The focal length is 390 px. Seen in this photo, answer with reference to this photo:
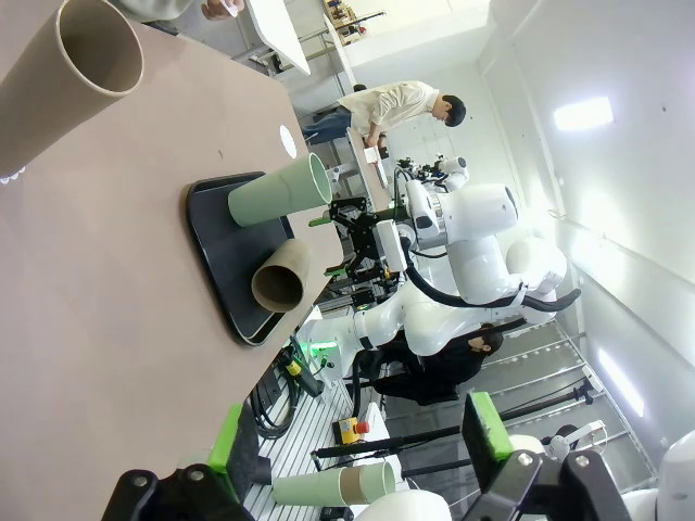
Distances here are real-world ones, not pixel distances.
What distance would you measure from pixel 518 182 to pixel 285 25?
4283 mm

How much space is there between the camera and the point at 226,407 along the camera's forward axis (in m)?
0.477

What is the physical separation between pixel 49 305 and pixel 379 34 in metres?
4.185

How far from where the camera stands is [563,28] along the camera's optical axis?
2235mm

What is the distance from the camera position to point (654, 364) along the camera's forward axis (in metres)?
2.293

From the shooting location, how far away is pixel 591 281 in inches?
135.44

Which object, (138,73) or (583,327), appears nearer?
(138,73)

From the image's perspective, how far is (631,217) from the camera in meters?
2.296

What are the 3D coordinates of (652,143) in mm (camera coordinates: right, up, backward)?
(1845, 721, -1759)

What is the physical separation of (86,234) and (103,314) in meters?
0.082

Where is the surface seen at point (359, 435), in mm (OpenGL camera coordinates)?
(47, -527, -1127)

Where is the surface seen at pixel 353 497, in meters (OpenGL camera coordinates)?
(0.017, -0.453, -0.669)

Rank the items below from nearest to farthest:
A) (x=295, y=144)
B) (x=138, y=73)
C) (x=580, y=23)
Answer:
(x=138, y=73), (x=295, y=144), (x=580, y=23)

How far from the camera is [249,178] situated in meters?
0.715

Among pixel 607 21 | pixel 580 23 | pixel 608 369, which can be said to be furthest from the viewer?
pixel 608 369

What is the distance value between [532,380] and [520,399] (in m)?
0.300

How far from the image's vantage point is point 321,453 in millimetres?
805

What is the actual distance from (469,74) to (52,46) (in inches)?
211.11

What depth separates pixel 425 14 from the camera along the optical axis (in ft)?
12.319

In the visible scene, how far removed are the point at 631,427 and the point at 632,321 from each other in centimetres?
92.7

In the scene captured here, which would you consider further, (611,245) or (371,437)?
(611,245)

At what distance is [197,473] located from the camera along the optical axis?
9.5 centimetres

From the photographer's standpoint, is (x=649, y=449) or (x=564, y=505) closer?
(x=564, y=505)
